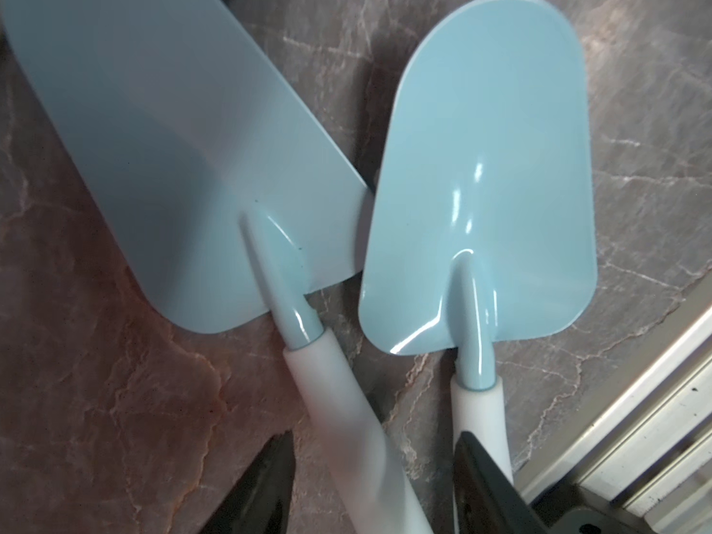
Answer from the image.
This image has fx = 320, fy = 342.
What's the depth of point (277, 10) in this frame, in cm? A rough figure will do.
8 centimeters
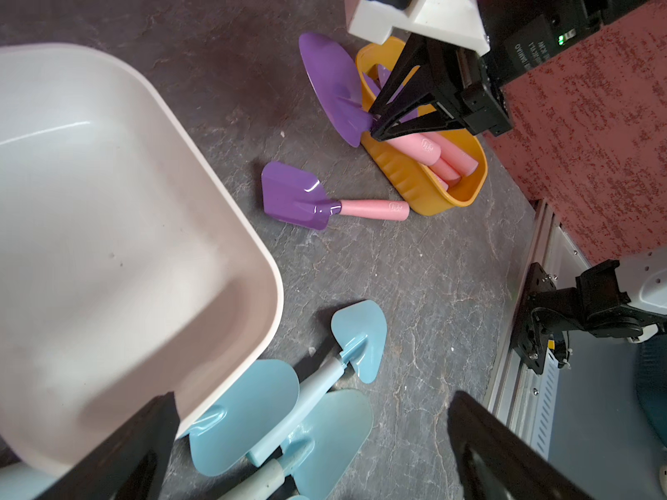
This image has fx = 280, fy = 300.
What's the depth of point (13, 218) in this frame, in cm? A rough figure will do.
18 centimeters
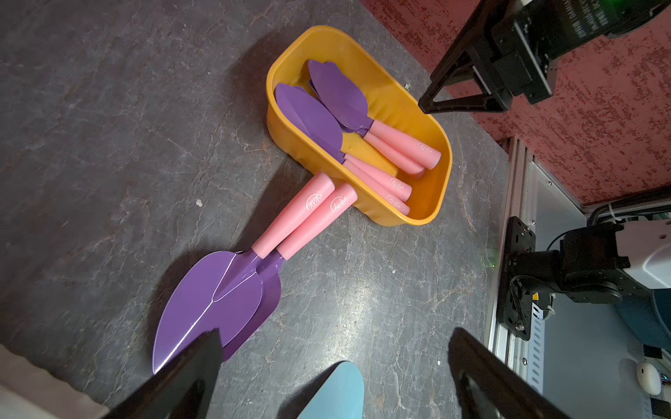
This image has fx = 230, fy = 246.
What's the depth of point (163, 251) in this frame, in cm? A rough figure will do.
22 centimeters
